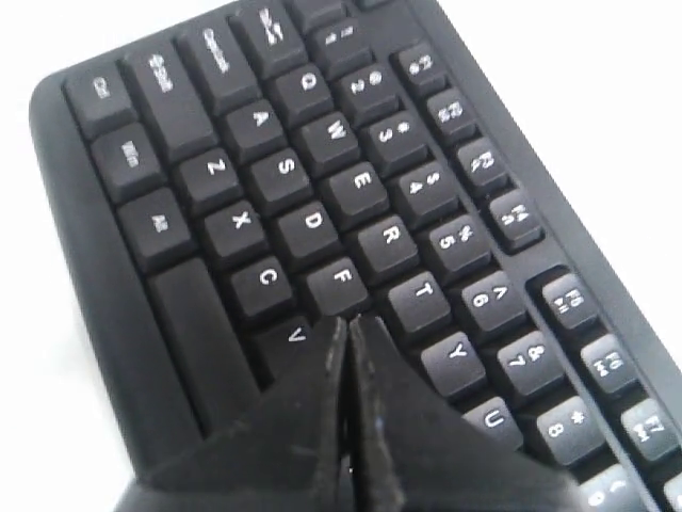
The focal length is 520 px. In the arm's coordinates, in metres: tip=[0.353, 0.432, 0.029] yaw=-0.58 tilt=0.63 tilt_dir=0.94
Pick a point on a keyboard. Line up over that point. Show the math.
Keyboard: at (266, 168)
Going straight down, the gripper lands at: (341, 381)
Offset right in the image ≈ -0.024 m
Offset up in the image ≈ 0.062 m
Image right, in the arm's axes = (cos(yaw), sin(yaw)) = (cos(-0.58), sin(-0.58)) = (0.836, -0.548)
Image up, in the arm's axes = (-sin(yaw), cos(yaw)) = (0.548, 0.836)
Move = offset right × image right + offset up × image up = -0.024 × (0.836, -0.548) + 0.062 × (0.548, 0.836) = (0.014, 0.065) m
Target = tip + move = (0.353, 0.432) + (0.014, 0.065) = (0.367, 0.497) m
Length of the move = √(0.014² + 0.065²) = 0.066 m
Lined up already (within 0.02 m)? 0.066 ≥ 0.02, so no
